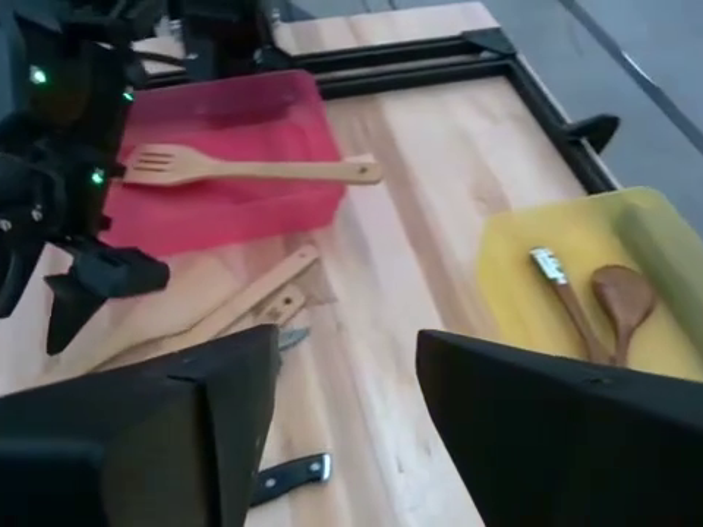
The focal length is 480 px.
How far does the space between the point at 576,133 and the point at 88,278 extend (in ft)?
1.836

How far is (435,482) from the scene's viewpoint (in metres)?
0.390

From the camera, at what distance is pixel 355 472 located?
386 mm

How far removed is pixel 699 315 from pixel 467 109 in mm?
348

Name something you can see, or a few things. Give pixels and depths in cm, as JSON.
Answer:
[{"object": "pale slotted turner", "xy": [236, 169], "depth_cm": 49.7}]

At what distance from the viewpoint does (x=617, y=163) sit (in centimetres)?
194.6

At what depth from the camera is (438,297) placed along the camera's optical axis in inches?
18.98

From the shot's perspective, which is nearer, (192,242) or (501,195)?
(192,242)

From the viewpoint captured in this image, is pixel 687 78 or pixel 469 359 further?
pixel 687 78

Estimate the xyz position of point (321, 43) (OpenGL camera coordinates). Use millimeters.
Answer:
(-44, 315, -679)

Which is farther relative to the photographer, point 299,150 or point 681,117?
point 681,117

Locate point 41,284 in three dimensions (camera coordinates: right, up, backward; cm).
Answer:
(-30.6, -2.1, -44.2)

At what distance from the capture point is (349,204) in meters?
0.535

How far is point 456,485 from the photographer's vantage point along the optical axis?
390 millimetres

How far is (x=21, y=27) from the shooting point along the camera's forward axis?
0.213 meters

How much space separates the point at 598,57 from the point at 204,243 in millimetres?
2423

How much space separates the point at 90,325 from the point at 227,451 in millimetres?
426

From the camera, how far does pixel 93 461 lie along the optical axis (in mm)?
34
